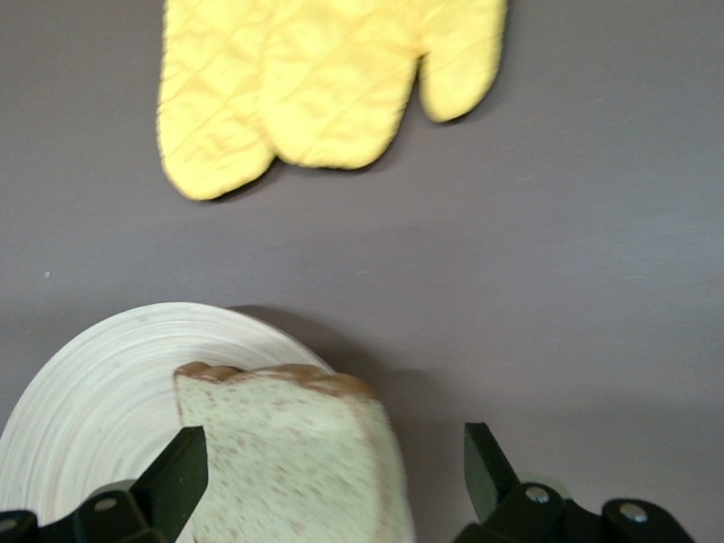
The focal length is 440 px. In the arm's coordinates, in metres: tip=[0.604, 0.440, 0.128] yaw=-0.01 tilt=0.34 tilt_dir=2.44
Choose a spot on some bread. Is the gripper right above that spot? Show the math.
Bread: pixel (289, 454)
Going straight down, the gripper lands at: (371, 404)
Error right in the picture ≈ -0.050 m
Error up in the picture ≈ -0.030 m
Picture right, in the arm's axes = (cos(yaw), sin(yaw)) = (cos(-0.01), sin(-0.01)) = (1.000, -0.010)
Picture up, in the arm's axes = (-sin(yaw), cos(yaw)) = (0.010, 1.000)
Move = error right × picture right + error up × picture up = -0.050 × (1.000, -0.010) + (-0.030) × (0.010, 1.000) = (-0.050, -0.029) m
Target = tip + move = (0.604, 0.440) + (-0.050, -0.029) = (0.554, 0.411) m
Distance to move = √((-0.050)² + (-0.029)²) = 0.058 m
Lined up (within 0.02 m)? 0.058 ≥ 0.02, so no
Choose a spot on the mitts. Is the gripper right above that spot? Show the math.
Mitts: pixel (322, 85)
Going straight down, the gripper lands at: (371, 404)
Error right in the picture ≈ -0.038 m
Error up in the picture ≈ 0.191 m
Picture right, in the arm's axes = (cos(yaw), sin(yaw)) = (cos(-0.01), sin(-0.01)) = (1.000, -0.010)
Picture up, in the arm's axes = (-sin(yaw), cos(yaw)) = (0.010, 1.000)
Move = error right × picture right + error up × picture up = -0.038 × (1.000, -0.010) + 0.191 × (0.010, 1.000) = (-0.036, 0.191) m
Target = tip + move = (0.604, 0.440) + (-0.036, 0.191) = (0.568, 0.631) m
Distance to move = √((-0.036)² + 0.191²) = 0.194 m
Lined up (within 0.02 m)? 0.194 ≥ 0.02, so no
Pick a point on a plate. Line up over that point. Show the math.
Plate: pixel (102, 386)
Going straight down, the gripper lands at: (371, 404)
Error right in the picture ≈ -0.196 m
Error up in the picture ≈ -0.002 m
Picture right, in the arm's axes = (cos(yaw), sin(yaw)) = (cos(-0.01), sin(-0.01)) = (1.000, -0.010)
Picture up, in the arm's axes = (-sin(yaw), cos(yaw)) = (0.010, 1.000)
Move = error right × picture right + error up × picture up = -0.196 × (1.000, -0.010) + (-0.002) × (0.010, 1.000) = (-0.196, 0.000) m
Target = tip + move = (0.604, 0.440) + (-0.196, 0.000) = (0.408, 0.440) m
Distance to move = √((-0.196)² + 0.000²) = 0.196 m
Lined up already (within 0.02 m)? 0.196 ≥ 0.02, so no
